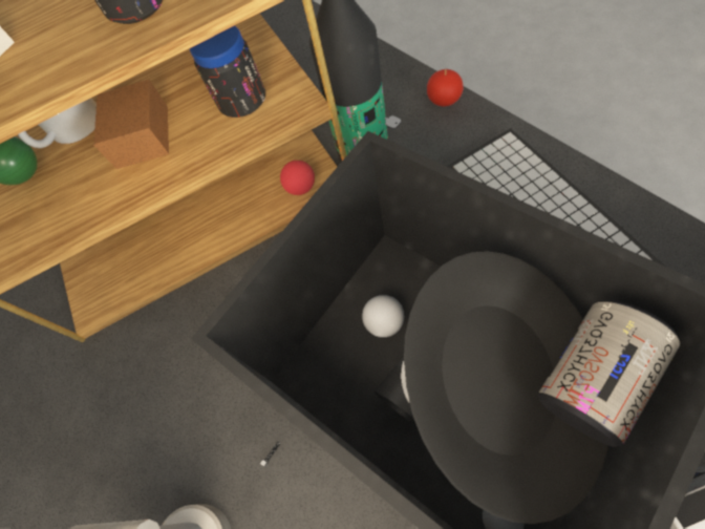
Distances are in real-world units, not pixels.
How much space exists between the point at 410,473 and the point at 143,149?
20.93 inches

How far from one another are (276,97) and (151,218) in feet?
1.079

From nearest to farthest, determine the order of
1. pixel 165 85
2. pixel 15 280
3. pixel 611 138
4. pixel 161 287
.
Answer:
pixel 15 280
pixel 165 85
pixel 161 287
pixel 611 138

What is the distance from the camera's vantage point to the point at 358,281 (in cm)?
68.4

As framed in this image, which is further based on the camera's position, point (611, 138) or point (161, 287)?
point (611, 138)

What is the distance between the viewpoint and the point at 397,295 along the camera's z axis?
66.6 cm

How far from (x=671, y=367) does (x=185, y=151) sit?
61.7cm

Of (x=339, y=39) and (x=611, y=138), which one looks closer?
(x=339, y=39)

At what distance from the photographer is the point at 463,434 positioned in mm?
394

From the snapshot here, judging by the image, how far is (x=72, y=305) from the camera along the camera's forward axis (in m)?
0.724

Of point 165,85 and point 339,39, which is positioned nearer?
point 339,39

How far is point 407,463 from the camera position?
566mm

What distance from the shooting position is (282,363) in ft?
2.080

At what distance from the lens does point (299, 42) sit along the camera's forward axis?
0.946m

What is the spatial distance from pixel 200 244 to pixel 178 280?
2.76 inches

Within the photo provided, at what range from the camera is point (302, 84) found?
623 mm

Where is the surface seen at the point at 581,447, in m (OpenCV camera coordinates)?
(0.214, 0.172, 0.435)

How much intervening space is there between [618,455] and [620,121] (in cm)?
146.1

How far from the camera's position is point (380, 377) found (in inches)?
24.29

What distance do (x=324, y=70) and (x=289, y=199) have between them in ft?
0.861

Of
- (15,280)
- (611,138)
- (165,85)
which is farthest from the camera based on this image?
(611,138)

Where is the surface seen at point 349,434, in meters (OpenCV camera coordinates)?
(-0.004, 0.219, 0.590)

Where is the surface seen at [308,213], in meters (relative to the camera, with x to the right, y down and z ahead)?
(-0.047, -0.055, 0.488)
